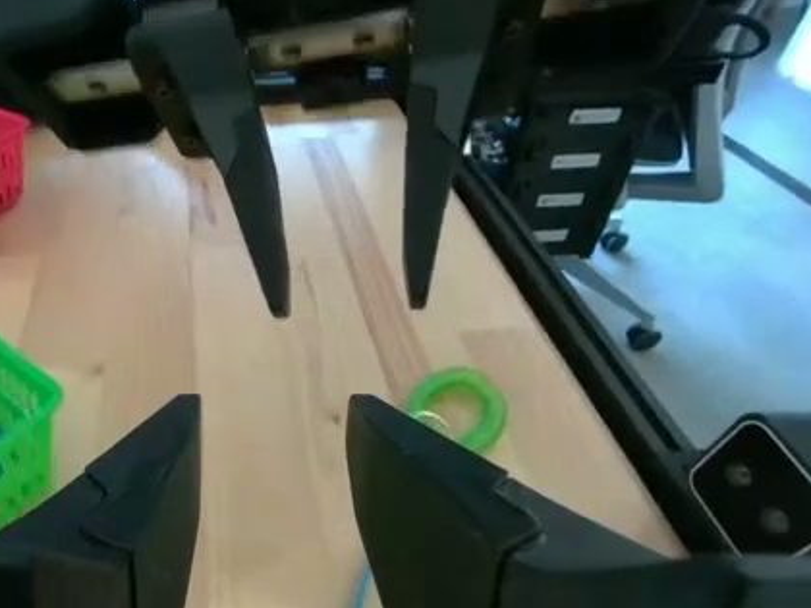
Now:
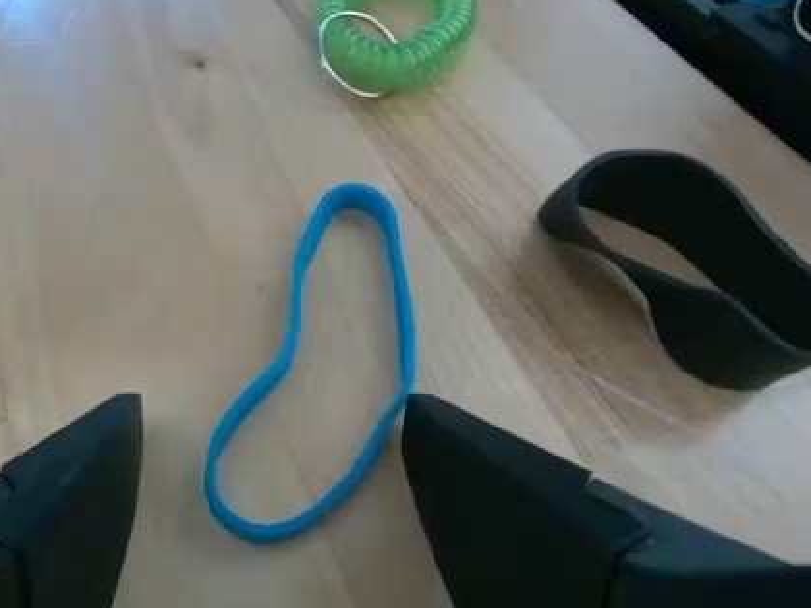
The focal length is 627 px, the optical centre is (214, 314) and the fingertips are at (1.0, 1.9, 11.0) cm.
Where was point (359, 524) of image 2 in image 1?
out of view
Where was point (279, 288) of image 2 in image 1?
[358, 573]
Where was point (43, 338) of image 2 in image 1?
[228, 571]
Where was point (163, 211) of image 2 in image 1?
[301, 515]
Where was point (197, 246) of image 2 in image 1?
[316, 541]
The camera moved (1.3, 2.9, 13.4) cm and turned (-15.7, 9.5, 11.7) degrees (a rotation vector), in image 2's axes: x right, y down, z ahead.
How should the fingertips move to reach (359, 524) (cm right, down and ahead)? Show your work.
In image 1: out of view, so can't triangulate
Depth by eye ≈ 10.7 cm
Right of the camera = (x - centre x) * depth / focal length = (359 - 214) * 10.7 / 627 = 2.5 cm
Down from the camera = (y - centre y) * depth / focal length = (524 - 314) * 10.7 / 627 = 3.6 cm
From the fingertips = (right, down, depth) - fingertips = (2.5, 3.6, 10.7) - (1.0, 1.9, 11.0) = (1.5, 1.7, -0.3) cm
Would closing now pinch that exact spot? maybe
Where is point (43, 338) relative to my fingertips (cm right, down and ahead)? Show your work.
In image 1: (228, 571)
Lens distortion: small
With the camera's turn undone = (228, 571) rotated by (15.7, -9.5, -11.7) degrees = (158, 391)
Shift in x = 158 - 43 = 115 px
Pixels from centre = 158 - 214 = -56 px
Depth = (focal length * move right - pixels from centre * move ahead) / shift = (627 * 1.3 - (-56) * 13.4) / 115 = (815.1 - (-750.4)) / 115 = 1565.5 / 115 = 13.6 cm
Right of the camera = (x - centre x) * depth / focal length = (43 - 214) * 13.6 / 627 = -3.7 cm
Down from the camera = (y - centre y) * depth / focal length = (338 - 314) * 13.6 / 627 = 0.5 cm
From the fingertips = (right, down, depth) - fingertips = (-3.7, 0.5, 13.6) - (1.0, 1.9, 11.0) = (-4.7, -1.4, 2.6) cm
Would closing now pinch that exact spot? no
